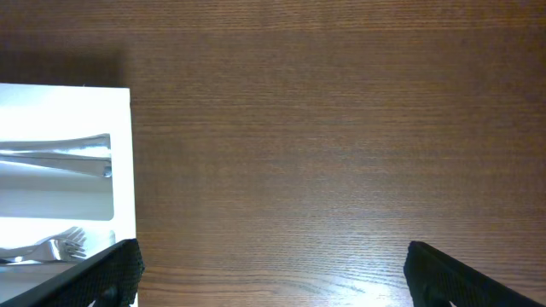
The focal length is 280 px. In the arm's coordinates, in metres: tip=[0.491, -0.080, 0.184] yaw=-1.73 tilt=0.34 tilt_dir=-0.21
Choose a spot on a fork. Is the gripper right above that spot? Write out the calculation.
Fork: at (57, 250)
Going straight down, the gripper lands at: (267, 169)
Offset right in the image ≈ -0.221 m
Offset up in the image ≈ -0.088 m
Image right, in the arm's axes = (cos(yaw), sin(yaw)) = (cos(-1.73), sin(-1.73)) = (-0.159, -0.987)
Image up, in the arm's axes = (-sin(yaw), cos(yaw)) = (0.987, -0.159)
Move = offset right * image right + offset up * image up = -0.221 * (-0.159, -0.987) + (-0.088) * (0.987, -0.159) = (-0.052, 0.232) m
Goal = tip + move = (0.491, -0.080) + (-0.052, 0.232) = (0.439, 0.152) m
Length of the move = sqrt((-0.052)^2 + 0.232^2) = 0.238 m
Lined up (within 0.02 m)? 0.238 >= 0.02, so no
